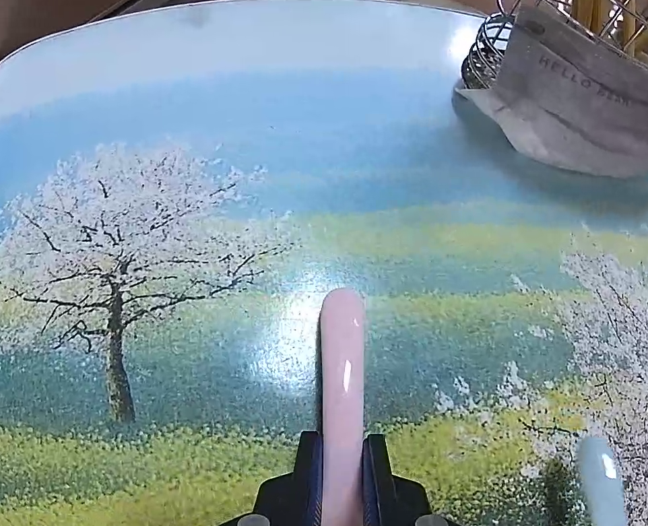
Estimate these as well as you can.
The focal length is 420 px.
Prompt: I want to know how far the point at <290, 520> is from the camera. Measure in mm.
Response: It's 75 mm away.

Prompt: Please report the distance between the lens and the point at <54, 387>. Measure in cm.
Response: Approximately 11.9 cm.

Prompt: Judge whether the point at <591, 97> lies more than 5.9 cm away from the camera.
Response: Yes

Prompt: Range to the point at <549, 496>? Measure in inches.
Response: Estimated at 4.7 in.

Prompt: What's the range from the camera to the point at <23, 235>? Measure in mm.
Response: That's 144 mm.

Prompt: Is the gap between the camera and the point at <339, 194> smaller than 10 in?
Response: Yes

